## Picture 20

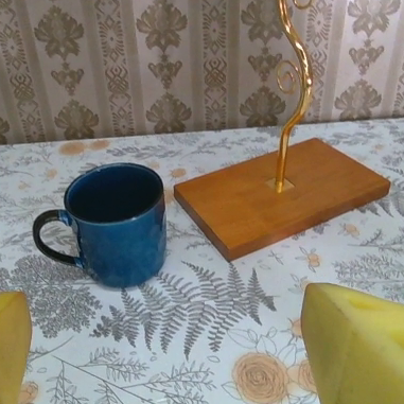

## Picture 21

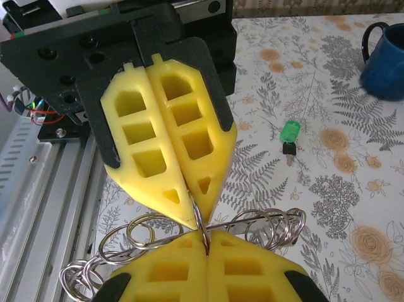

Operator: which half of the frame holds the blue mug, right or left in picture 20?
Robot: Left
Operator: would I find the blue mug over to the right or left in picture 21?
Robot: Right
